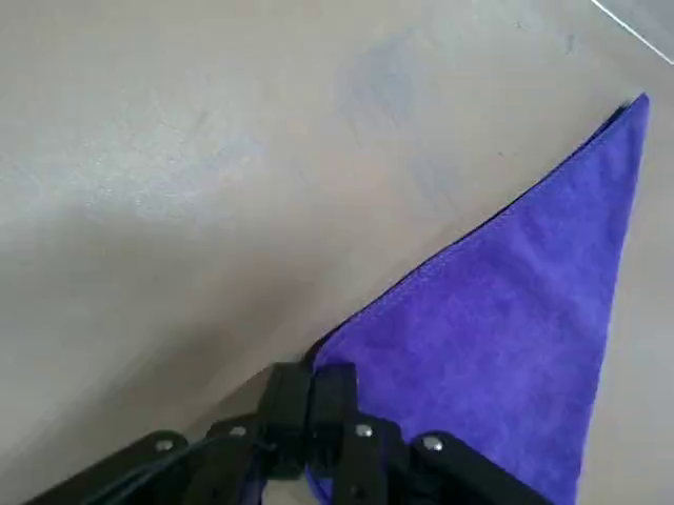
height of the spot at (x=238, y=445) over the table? It's 7.5 centimetres up.
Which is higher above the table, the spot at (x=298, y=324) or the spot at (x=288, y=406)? The spot at (x=288, y=406) is higher.
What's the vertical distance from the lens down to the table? The camera is at 16.9 centimetres.
